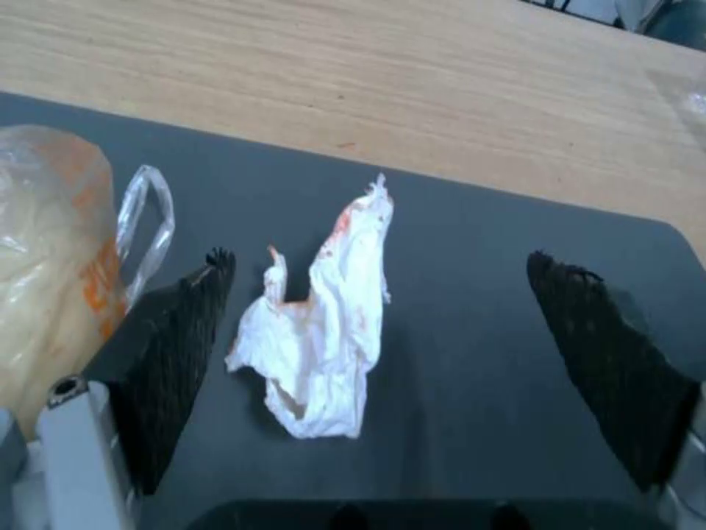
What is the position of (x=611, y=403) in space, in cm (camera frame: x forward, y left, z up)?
(8.7, -6.4, -2.5)

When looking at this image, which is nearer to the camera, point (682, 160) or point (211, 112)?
point (211, 112)

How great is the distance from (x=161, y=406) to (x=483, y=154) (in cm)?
23.1

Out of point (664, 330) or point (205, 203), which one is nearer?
point (205, 203)

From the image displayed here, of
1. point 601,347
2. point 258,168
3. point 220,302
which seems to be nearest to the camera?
point 601,347

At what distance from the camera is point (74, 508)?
0.056 metres

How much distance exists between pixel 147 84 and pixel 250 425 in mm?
175

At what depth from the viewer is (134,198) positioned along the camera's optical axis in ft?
0.530

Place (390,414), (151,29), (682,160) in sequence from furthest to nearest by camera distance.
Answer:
(682,160)
(151,29)
(390,414)

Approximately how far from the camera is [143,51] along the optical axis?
0.230 m

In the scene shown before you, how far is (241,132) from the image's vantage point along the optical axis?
211 mm

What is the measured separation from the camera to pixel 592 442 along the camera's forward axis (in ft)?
0.543

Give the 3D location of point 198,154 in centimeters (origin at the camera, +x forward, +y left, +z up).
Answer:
(19.0, 8.2, 4.5)

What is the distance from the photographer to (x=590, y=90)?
0.341 m

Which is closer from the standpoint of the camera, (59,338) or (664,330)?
(59,338)

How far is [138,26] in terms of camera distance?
0.792ft

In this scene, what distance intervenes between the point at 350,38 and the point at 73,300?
9.50 inches

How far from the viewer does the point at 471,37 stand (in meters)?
0.330

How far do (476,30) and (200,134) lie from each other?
27.1cm

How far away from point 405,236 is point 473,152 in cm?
9.1

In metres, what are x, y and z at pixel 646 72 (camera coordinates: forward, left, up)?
(0.402, -0.333, 0.165)

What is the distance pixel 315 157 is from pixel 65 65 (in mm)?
154

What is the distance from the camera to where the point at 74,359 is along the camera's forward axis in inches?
4.39
